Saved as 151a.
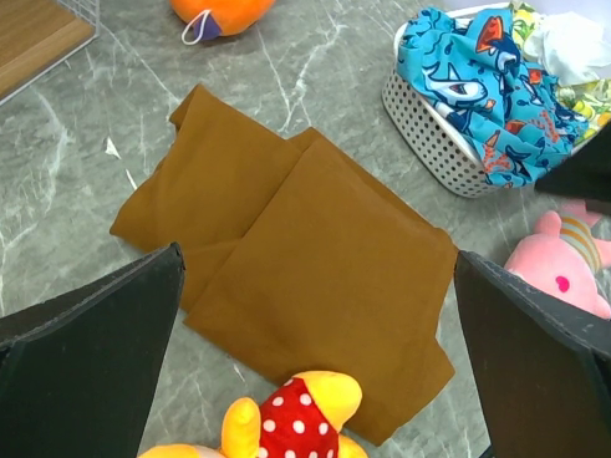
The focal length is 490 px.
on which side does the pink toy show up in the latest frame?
Right

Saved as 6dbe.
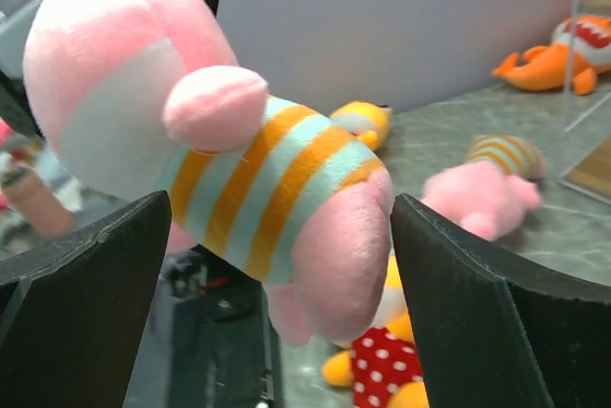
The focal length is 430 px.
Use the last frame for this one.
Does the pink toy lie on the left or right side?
Left

